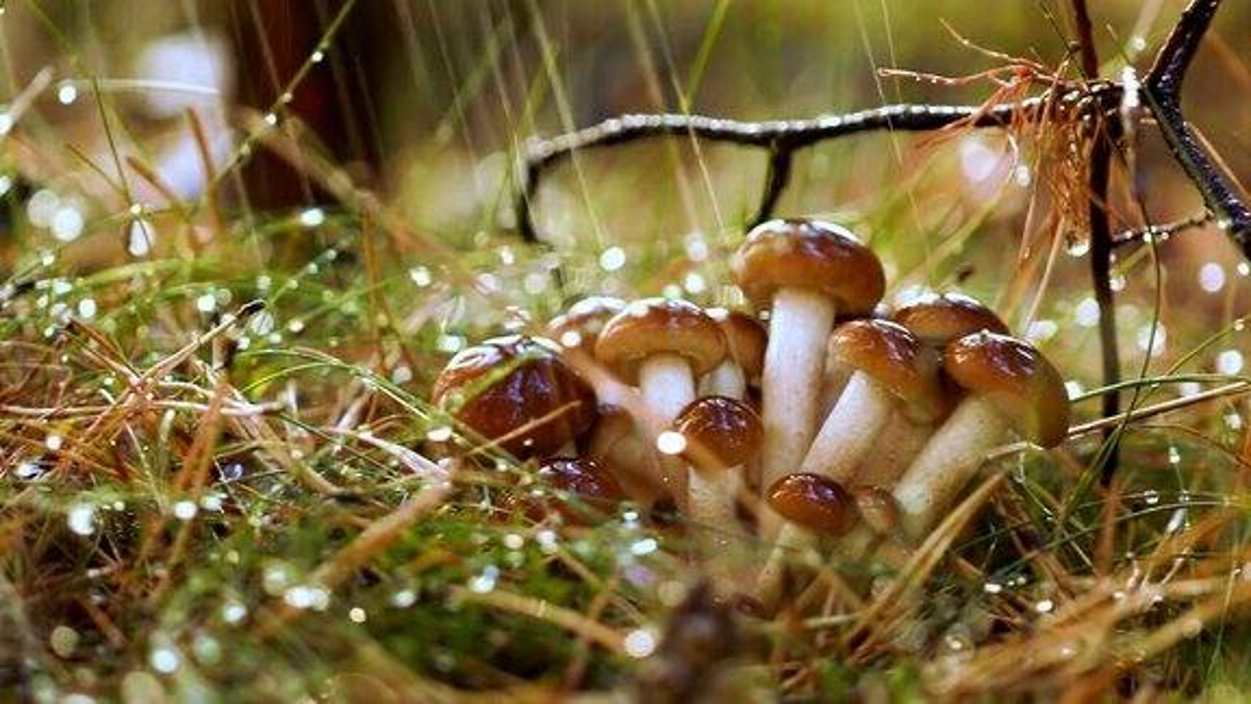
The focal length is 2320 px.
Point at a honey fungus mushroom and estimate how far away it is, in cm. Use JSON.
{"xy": [800, 320], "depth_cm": 43.7}
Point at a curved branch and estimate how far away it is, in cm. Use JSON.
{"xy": [763, 135], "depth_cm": 49.6}
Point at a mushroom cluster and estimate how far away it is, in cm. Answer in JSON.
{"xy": [765, 403], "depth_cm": 44.1}
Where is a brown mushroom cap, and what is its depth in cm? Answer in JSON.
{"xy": [515, 394], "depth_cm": 42.7}
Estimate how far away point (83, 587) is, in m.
0.384
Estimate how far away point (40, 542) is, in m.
0.391
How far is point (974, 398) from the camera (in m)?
0.424
